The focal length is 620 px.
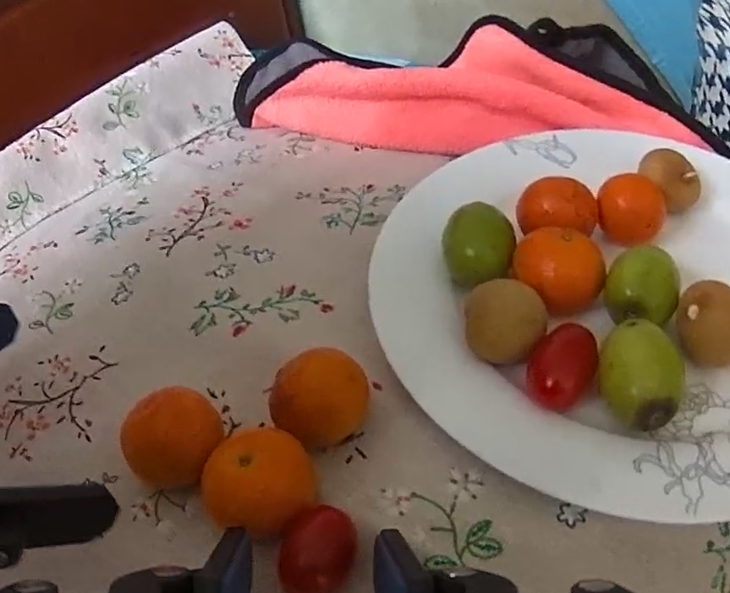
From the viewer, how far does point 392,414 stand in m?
0.199

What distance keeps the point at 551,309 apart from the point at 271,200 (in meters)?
0.155

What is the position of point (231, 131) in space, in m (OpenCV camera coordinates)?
(-0.083, -0.107, 0.388)

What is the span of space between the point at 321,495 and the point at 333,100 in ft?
0.767

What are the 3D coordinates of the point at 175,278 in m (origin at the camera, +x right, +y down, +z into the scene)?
(-0.082, -0.009, 0.266)

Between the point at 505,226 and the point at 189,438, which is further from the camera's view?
the point at 505,226

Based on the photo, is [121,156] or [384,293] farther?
[121,156]

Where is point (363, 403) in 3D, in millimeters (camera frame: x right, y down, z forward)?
(0, 32, 186)

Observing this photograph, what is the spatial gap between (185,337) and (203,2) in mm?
305

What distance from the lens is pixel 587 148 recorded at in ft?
0.934

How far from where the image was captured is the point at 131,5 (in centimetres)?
38.0

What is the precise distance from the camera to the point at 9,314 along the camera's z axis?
0.197m

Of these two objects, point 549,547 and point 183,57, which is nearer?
point 549,547

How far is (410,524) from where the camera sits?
16.9 centimetres

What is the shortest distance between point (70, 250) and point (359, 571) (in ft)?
0.754

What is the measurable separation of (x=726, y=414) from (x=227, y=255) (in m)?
0.211

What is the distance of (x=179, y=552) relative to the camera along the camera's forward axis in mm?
170

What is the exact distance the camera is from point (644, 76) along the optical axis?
329mm

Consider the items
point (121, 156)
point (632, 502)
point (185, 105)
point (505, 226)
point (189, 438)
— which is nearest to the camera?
point (632, 502)

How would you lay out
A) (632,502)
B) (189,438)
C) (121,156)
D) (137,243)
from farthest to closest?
(121,156) → (137,243) → (189,438) → (632,502)

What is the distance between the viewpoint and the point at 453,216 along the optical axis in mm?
235

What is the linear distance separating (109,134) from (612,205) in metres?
0.294

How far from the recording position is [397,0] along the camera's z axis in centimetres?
43.1
